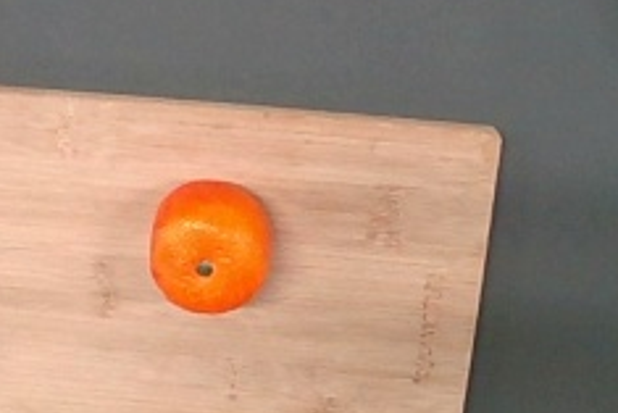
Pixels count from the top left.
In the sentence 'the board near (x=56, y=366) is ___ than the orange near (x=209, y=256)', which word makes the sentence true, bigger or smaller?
bigger

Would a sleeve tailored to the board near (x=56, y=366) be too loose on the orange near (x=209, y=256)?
yes

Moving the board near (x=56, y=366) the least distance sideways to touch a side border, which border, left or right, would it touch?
left

